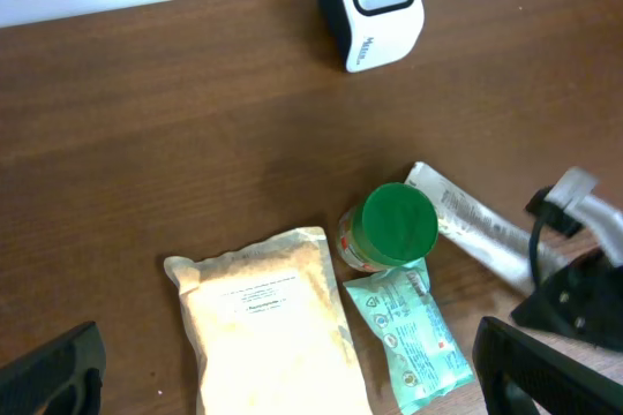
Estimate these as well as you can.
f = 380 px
The sideways and vertical offset from the gripper's axis to the teal pouch is 12 centimeters right and 20 centimeters down.
Along where the gripper points, the separation between its tips and the packet at (263,315) is 18 centimeters.
To be level with the teal pouch, the gripper must still advance 16 centimeters.
From the hand's current position, the packet at (263,315) is to the left.
